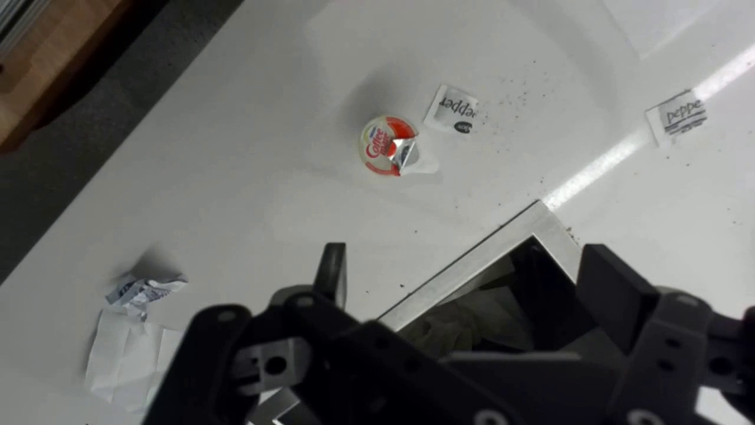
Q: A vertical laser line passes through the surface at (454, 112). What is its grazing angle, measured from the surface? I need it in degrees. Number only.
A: 90
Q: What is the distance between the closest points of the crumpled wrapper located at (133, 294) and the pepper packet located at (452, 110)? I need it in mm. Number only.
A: 203
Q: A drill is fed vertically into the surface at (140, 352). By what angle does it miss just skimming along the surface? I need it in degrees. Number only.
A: 80
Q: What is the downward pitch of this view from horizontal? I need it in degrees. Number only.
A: 69
